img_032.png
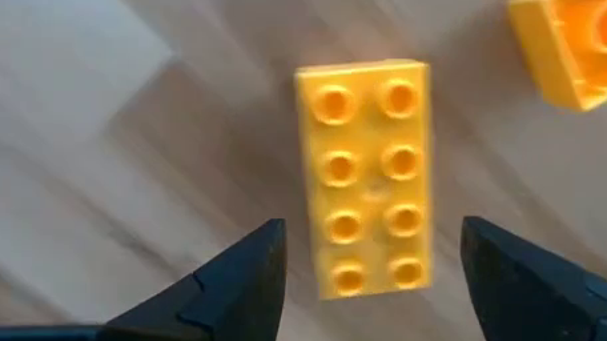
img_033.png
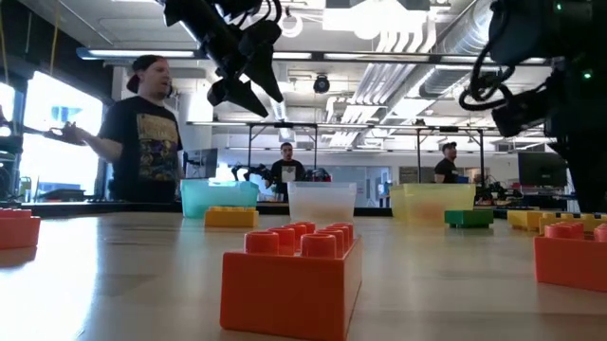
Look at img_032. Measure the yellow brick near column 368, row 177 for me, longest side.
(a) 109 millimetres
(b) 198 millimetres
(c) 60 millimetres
(c)
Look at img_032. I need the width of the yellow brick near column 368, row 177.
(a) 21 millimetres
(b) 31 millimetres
(b)
